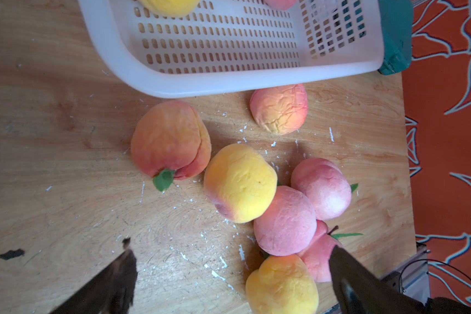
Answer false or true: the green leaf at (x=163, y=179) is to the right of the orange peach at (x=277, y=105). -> False
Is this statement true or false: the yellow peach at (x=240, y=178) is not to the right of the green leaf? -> False
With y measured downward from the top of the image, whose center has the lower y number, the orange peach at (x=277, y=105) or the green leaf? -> The orange peach
